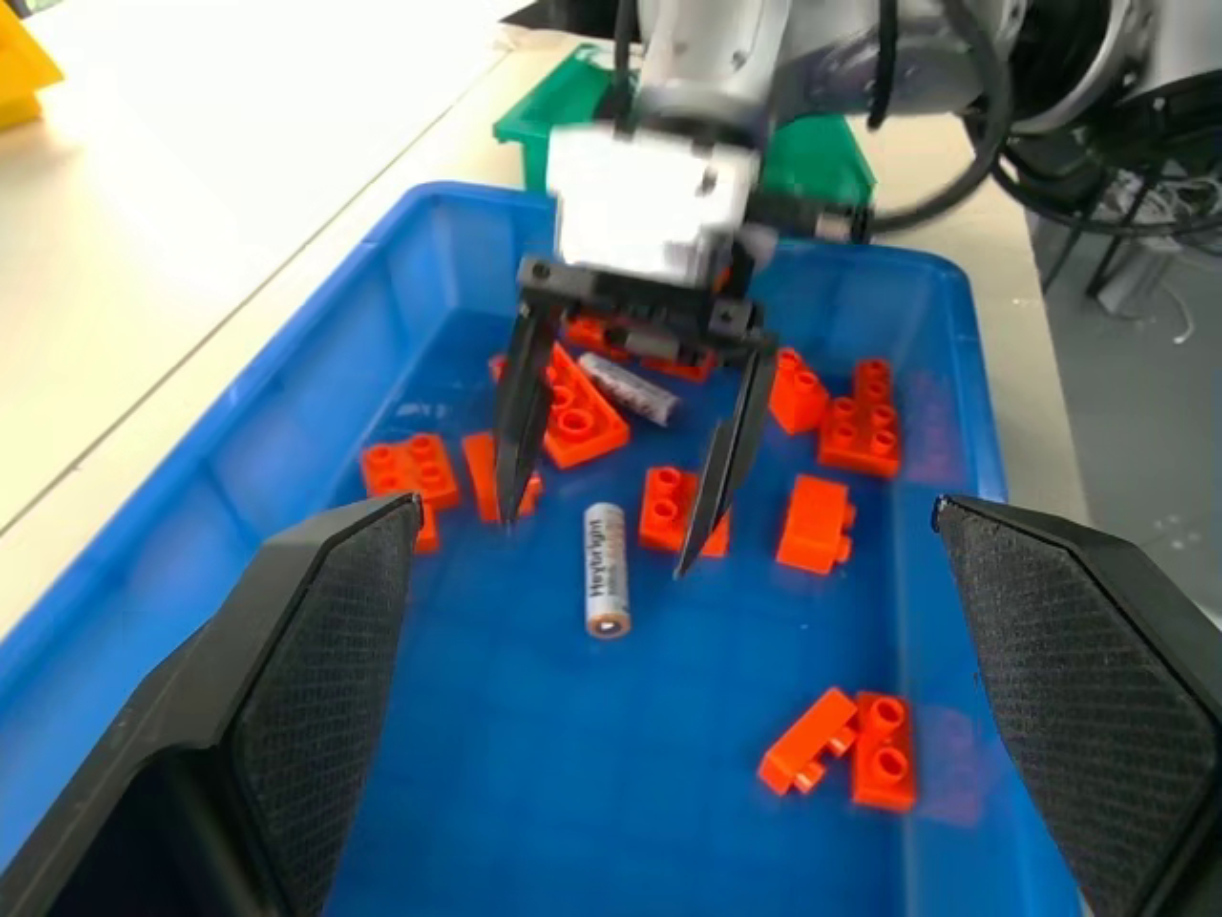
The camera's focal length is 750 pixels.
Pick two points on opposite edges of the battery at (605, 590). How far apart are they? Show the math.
Real size ≈ 4.7 cm
Endpoints: (602, 503), (608, 638)
Size in pixels = √((608 - 602)² + (638 - 503)²) = 135 px
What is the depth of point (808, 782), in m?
0.20
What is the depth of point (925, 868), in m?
0.18
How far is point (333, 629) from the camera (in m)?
0.07
